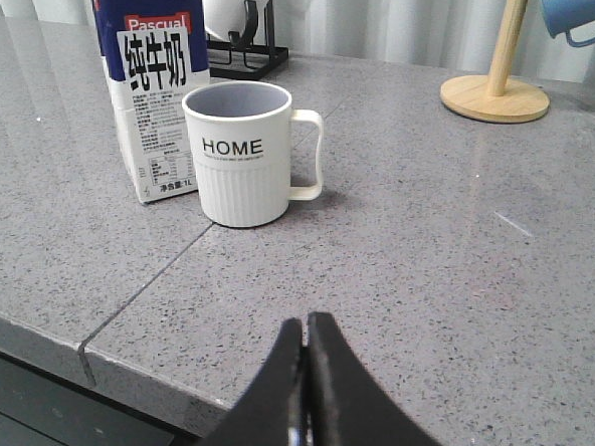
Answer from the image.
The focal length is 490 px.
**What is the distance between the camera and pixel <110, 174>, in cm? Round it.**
I'd say 48 cm.

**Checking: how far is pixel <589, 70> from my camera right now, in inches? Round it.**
It's 28 in away.

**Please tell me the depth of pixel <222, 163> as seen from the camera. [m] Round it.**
Roughly 0.36 m from the viewpoint.

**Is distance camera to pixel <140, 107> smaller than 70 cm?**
yep

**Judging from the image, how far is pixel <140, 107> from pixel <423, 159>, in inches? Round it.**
I'd say 11 in.

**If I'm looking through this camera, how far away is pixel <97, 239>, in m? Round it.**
0.39 m from the camera.

